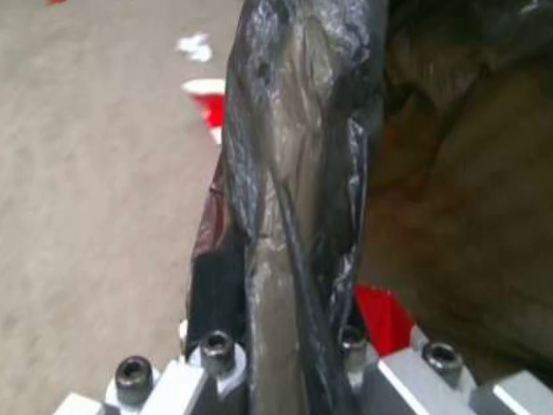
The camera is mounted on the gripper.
**Question:** What's the distance from my viewpoint to the spot at column 191, row 102?
**Answer:** 86.6 cm from the camera.

**Question:** Tell me the distance between the camera and the spot at column 95, row 300.
**Answer:** Maybe 60.7 cm.

**Question:** If you stretched a string from the spot at column 60, row 364 straight to the spot at column 191, row 102, how long would it be?
**Answer:** Somewhere around 46.2 cm.

**Question:** How far away does the spot at column 60, row 364 sit from the point where this was shot?
**Answer:** It's 55.3 cm away.

**Question:** I want to know how far the spot at column 89, row 328 is from the camera.
**Answer:** Its depth is about 58.3 cm.

**Question:** What distance is there between the spot at column 89, row 328 and the spot at column 106, row 192?
**Answer:** The distance is about 21.4 cm.

**Question:** Where along the depth axis is the spot at column 106, row 192, counting from the camera?
**Answer:** It's 73.4 cm away.

**Question:** Has the spot at column 133, row 280 got more than 200 cm of space between it and the camera?
**Answer:** no

